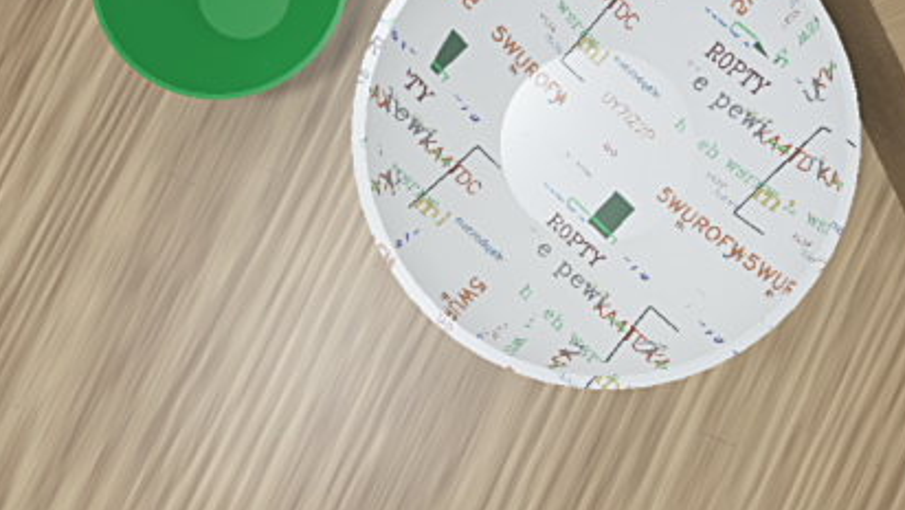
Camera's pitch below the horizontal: 86 deg
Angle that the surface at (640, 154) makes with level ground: 0 deg
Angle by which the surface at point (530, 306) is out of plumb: 45 deg
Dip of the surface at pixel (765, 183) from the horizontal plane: 44 deg
